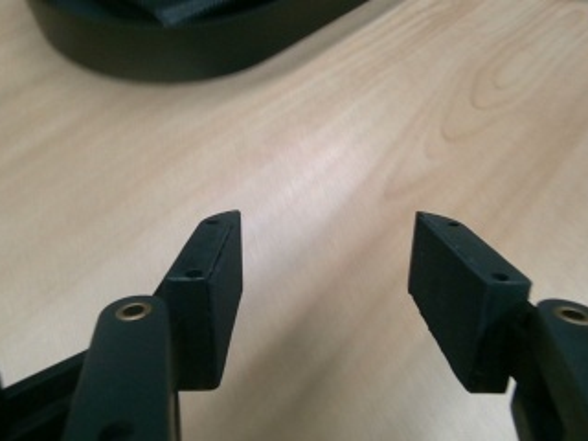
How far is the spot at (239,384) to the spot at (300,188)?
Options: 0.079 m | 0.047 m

0.079 m

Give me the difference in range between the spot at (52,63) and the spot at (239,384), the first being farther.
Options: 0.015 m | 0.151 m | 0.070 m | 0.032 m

0.070 m

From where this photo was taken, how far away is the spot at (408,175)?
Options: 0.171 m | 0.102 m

0.171 m

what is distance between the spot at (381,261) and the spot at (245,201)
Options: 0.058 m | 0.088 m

0.058 m

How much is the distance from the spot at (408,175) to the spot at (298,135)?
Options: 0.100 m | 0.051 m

0.051 m

